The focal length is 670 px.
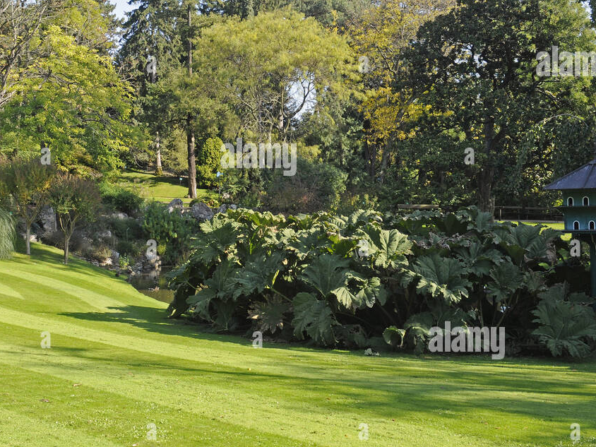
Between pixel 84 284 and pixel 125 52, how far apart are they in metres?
41.5

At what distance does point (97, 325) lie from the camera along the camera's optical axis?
37.0 ft

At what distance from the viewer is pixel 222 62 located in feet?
121

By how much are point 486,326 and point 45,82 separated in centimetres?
2558

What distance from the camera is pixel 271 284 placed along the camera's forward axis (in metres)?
11.0

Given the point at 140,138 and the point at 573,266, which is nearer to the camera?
the point at 573,266

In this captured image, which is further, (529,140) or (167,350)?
(529,140)

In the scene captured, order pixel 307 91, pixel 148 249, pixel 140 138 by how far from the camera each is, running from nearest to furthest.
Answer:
pixel 148 249 → pixel 140 138 → pixel 307 91

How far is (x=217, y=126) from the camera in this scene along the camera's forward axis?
1565 inches

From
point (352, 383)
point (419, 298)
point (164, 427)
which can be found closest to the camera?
point (164, 427)

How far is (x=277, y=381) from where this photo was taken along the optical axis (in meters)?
7.19

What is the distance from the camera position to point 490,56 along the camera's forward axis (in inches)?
999

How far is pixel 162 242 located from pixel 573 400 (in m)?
22.1

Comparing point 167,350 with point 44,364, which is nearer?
point 44,364

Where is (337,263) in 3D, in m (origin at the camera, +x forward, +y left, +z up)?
(10.24, -0.58, -0.60)

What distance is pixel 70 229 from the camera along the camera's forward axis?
2165 cm

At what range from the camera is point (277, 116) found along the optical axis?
3868 centimetres

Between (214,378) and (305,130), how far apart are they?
33502 millimetres

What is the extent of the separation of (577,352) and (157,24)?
4775 centimetres

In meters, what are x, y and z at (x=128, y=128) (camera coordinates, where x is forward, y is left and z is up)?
(30.63, 7.83, 4.41)

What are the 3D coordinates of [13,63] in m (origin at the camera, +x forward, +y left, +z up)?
(31.34, 13.70, 7.67)

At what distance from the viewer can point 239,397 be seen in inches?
248

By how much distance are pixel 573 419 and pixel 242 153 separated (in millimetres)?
32911
